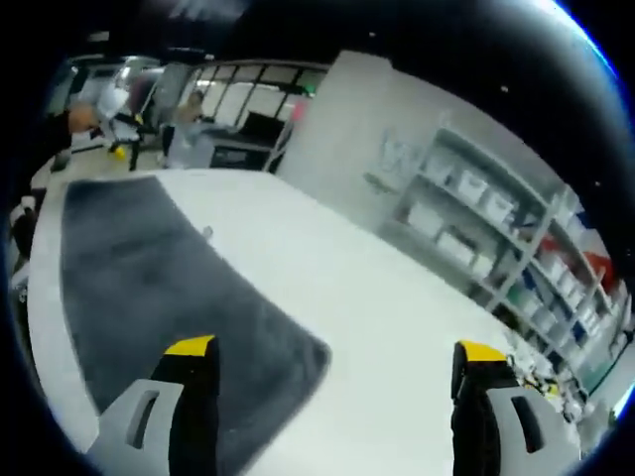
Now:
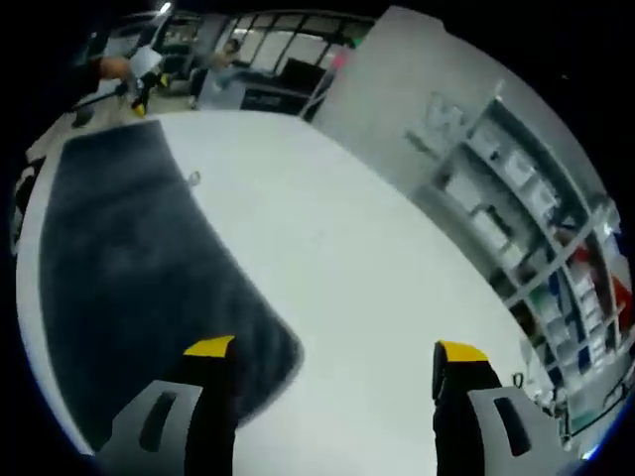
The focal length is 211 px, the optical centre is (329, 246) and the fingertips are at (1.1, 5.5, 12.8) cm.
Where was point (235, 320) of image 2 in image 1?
[272, 339]
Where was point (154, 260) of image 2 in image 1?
[188, 297]
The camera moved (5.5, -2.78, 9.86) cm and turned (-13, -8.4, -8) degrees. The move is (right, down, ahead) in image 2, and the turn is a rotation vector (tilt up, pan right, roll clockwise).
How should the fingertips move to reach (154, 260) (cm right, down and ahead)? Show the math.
Same point in image 1: (188, 297)
Lens distortion: too large to triangulate
Depth ≈ 19.8 cm
Right of the camera ≈ -22.1 cm
Down from the camera ≈ 1.7 cm
From the fingertips = (right, down, depth) - fingertips = (-22.1, 1.7, 19.8) - (1.1, 5.5, 12.8) = (-23.2, -3.8, 7.0) cm
Is that point where the fingertips would close? no
